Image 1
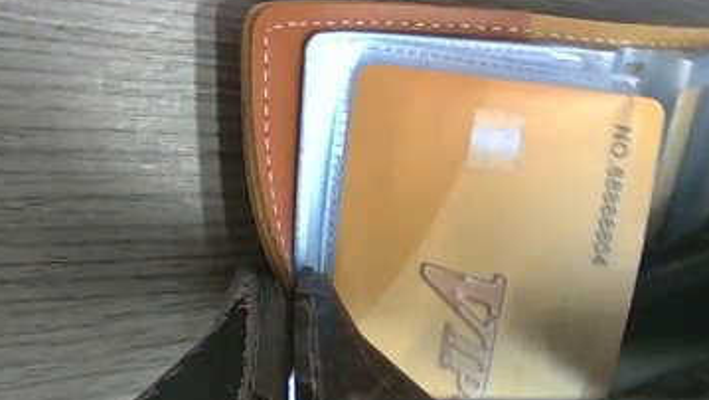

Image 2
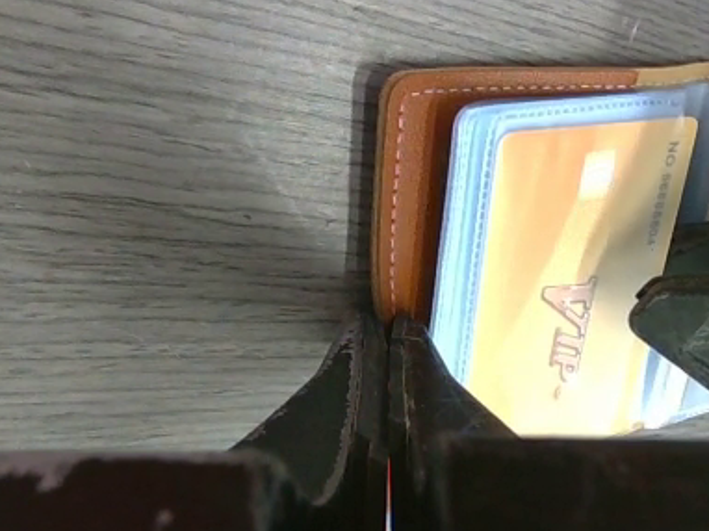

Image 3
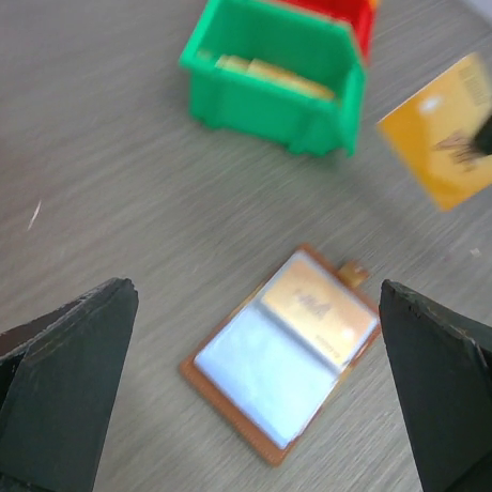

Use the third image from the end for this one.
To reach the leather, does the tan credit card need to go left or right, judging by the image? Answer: Left
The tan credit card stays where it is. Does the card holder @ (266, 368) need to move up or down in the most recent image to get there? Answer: Up
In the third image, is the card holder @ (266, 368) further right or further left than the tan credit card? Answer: Left
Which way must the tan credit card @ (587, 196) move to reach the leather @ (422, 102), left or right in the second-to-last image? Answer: Left
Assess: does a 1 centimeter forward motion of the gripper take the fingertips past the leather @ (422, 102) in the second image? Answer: No
